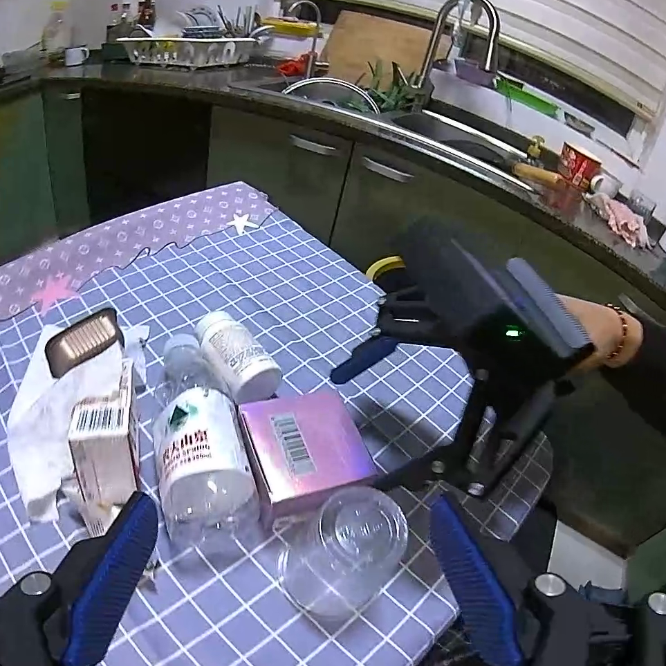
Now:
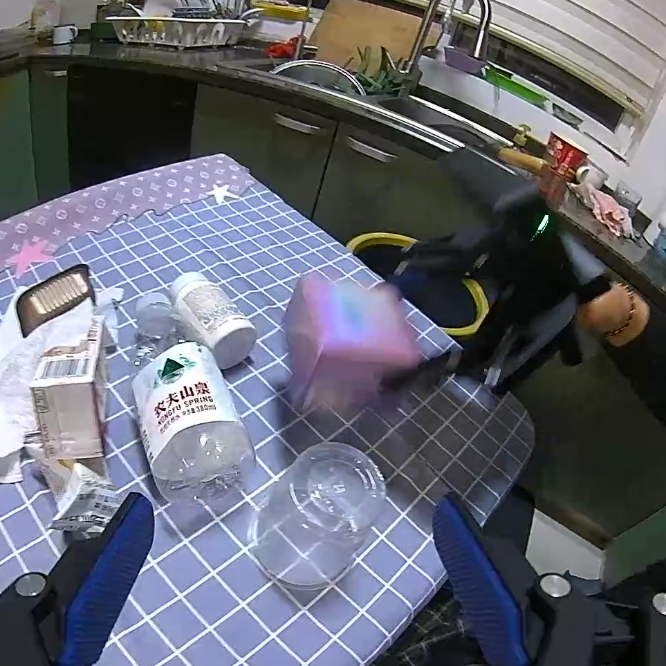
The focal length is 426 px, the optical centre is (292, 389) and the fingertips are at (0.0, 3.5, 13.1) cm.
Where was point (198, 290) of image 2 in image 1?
[224, 331]
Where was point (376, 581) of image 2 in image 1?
[400, 610]
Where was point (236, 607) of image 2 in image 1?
[267, 637]
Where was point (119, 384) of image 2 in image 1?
[149, 424]
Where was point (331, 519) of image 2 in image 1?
[356, 553]
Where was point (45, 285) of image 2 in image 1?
[73, 330]
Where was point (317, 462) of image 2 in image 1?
[343, 504]
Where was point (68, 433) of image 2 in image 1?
[105, 479]
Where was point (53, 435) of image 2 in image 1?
[91, 480]
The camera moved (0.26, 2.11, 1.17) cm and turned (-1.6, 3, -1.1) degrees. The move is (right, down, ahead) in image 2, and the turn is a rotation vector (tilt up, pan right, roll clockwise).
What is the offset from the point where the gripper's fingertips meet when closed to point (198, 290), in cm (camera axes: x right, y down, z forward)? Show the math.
In image 1: (224, 331)
Lens distortion: too large to triangulate
Depth by eye: about 33.8 cm
Right of the camera: about -7.7 cm
Down from the camera: about -8.1 cm
From the fingertips = (right, down, depth) - fingertips = (-7.7, -8.1, 33.8) - (0.0, 3.5, 13.1) = (-7.7, -11.6, 20.7) cm
Would closing now pinch that exact spot? no
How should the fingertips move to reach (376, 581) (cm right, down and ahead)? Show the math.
In image 1: (400, 610)
Lens distortion: too large to triangulate
Depth by eye: about 26.4 cm
Right of the camera: about 5.7 cm
Down from the camera: about 13.0 cm
From the fingertips = (right, down, depth) - fingertips = (5.7, 13.0, 26.4) - (0.0, 3.5, 13.1) = (5.7, 9.5, 13.3) cm
Would closing now pinch that exact spot? no
